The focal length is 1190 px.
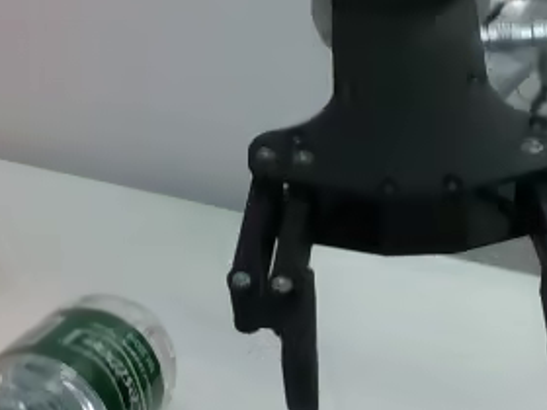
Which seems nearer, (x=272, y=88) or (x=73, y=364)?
(x=73, y=364)

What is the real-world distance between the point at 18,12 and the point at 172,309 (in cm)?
31.3

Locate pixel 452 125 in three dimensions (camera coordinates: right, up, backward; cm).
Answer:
(5.1, 2.3, -34.3)

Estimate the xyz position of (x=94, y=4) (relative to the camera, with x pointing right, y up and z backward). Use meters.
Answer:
(-0.126, 0.142, -0.836)

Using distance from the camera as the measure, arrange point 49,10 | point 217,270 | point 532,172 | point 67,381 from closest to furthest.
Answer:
point 532,172
point 67,381
point 217,270
point 49,10

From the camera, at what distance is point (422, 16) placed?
0.36 m

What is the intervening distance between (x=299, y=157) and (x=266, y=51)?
50.6 cm

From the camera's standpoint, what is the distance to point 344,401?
0.56 m

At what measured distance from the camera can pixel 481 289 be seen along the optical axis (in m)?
0.76

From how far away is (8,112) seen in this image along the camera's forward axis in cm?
85.9

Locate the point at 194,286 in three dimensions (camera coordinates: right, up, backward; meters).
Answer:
(-0.045, -0.046, -0.672)

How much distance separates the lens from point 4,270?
63.9 centimetres

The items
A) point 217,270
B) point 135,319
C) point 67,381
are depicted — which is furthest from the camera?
point 217,270

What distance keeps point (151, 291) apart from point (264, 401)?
0.13 meters

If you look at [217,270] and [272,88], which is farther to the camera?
[272,88]

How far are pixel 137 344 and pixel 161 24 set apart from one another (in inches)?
16.94

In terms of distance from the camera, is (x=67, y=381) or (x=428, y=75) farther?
(x=67, y=381)

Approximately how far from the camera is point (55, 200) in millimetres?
779

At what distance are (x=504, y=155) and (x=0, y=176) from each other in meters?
0.54

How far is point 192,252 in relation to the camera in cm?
72.8

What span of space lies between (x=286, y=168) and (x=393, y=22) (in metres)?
0.06

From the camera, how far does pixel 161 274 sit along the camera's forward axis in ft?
2.23

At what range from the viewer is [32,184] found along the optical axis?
0.80 m
